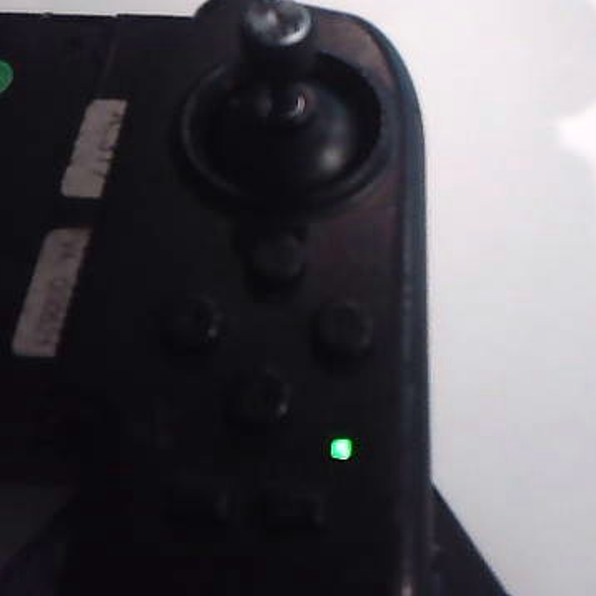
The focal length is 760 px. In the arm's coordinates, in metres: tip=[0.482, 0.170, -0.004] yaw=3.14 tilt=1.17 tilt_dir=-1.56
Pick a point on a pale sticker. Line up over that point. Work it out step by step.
Pale sticker: pixel (50, 288)
Going straight down, the gripper lands at: (258, 488)
Offset right in the picture ≈ -0.029 m
Offset up in the picture ≈ 0.023 m
Picture right, in the arm's axes = (cos(yaw), sin(yaw)) = (cos(3.14), sin(3.14)) = (-1.000, 0.002)
Picture up, in the arm's axes = (-sin(yaw), cos(yaw)) = (-0.002, -1.000)
Move = offset right · picture right + offset up · picture up = -0.029 · (-1.000, 0.002) + 0.023 · (-0.002, -1.000) = (0.029, -0.023) m
Target = tip + move = (0.482, 0.170) + (0.029, -0.023) = (0.511, 0.147) m
Length of the move = √(0.029² + (-0.023)²) = 0.037 m
Lined up before moving (within 0.02 m)? 0.037 ≥ 0.02, so no
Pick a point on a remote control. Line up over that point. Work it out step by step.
Remote control: pixel (107, 253)
Going straight down, the gripper lands at: (258, 488)
Offset right in the picture ≈ -0.019 m
Offset up in the picture ≈ 0.024 m
Picture right, in the arm's axes = (cos(yaw), sin(yaw)) = (cos(3.14), sin(3.14)) = (-1.000, 0.002)
Picture up, in the arm's axes = (-sin(yaw), cos(yaw)) = (-0.002, -1.000)
Move = offset right · picture right + offset up · picture up = -0.019 · (-1.000, 0.002) + 0.024 · (-0.002, -1.000) = (0.019, -0.024) m
Target = tip + move = (0.482, 0.170) + (0.019, -0.024) = (0.501, 0.146) m
Length of the move = √(0.019² + (-0.024)²) = 0.031 m
Lined up before moving (within 0.02 m)? 0.031 ≥ 0.02, so no
